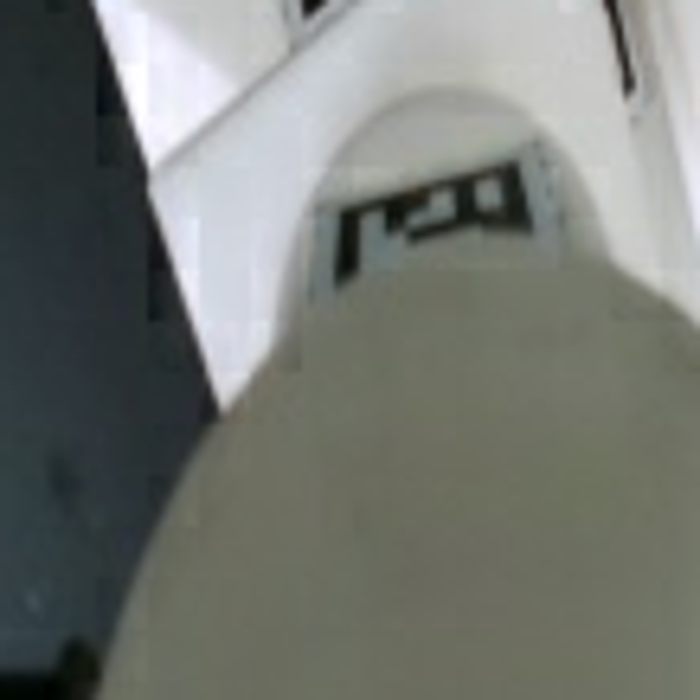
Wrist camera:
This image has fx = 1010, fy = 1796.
The point at <613, 195> lies at roughly 127 millimetres from the camera.
As the crow flies, the point at <105, 138> to the point at <298, 41> is 45 millimetres.
The estimated distance from the point at <67, 388> to the point at <41, 215> is 20 millimetres.
The estimated depth of the point at <195, 362> from the camera is 197 millimetres.
The range offset of the point at <41, 215> beyond the point at <298, 41> is 29 millimetres.
The point at <131, 484> appears at a camera distance of 202 millimetres.
